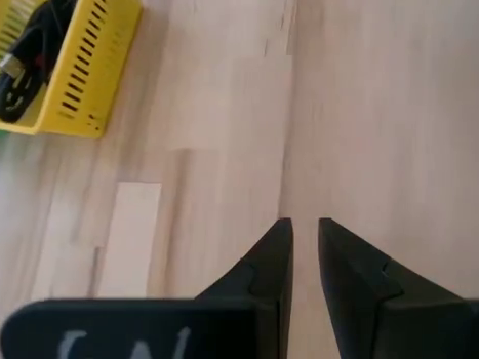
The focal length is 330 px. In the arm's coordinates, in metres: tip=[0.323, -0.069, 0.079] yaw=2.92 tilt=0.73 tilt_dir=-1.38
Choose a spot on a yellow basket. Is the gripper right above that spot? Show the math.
Yellow basket: pixel (70, 109)
Where the gripper would land: (346, 255)
Offset right in the picture ≈ -0.182 m
Offset up in the picture ≈ 0.102 m
Picture right, in the arm's axes = (cos(yaw), sin(yaw)) = (cos(2.92), sin(2.92)) = (-0.976, 0.220)
Picture up, in the arm's axes = (-sin(yaw), cos(yaw)) = (-0.220, -0.976)
Move = offset right · picture right + offset up · picture up = -0.182 · (-0.976, 0.220) + 0.102 · (-0.220, -0.976) = (0.155, -0.140) m
Target = tip + move = (0.323, -0.069) + (0.155, -0.140) = (0.478, -0.209) m
Length of the move = √(0.155² + (-0.140)²) = 0.209 m
Lined up (within 0.02 m)? 0.209 ≥ 0.02, so no
